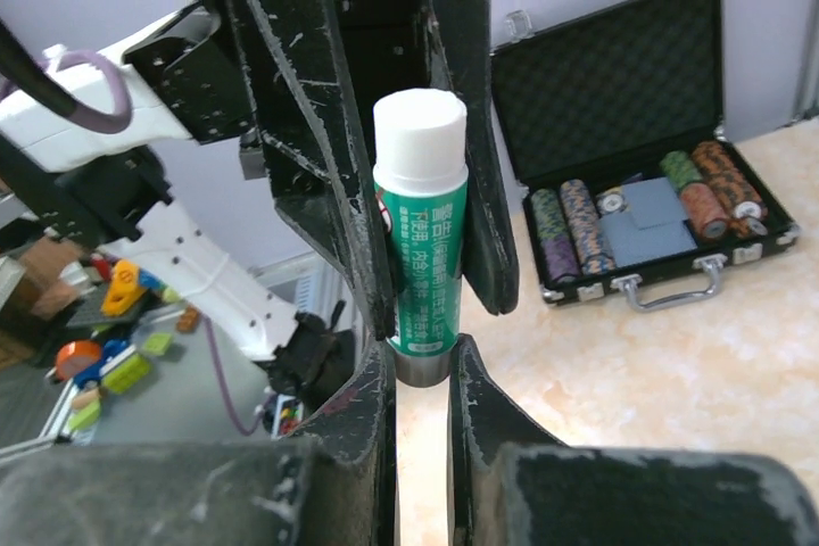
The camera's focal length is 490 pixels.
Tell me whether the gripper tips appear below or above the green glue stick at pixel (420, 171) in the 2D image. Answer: In the 2D image, the gripper tips are below the green glue stick at pixel (420, 171).
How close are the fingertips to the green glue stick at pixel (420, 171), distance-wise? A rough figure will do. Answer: The gap is 3in.
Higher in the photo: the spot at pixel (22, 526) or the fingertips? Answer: The fingertips are higher in the photo.
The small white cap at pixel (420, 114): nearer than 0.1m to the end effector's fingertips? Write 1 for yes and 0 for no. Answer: 1
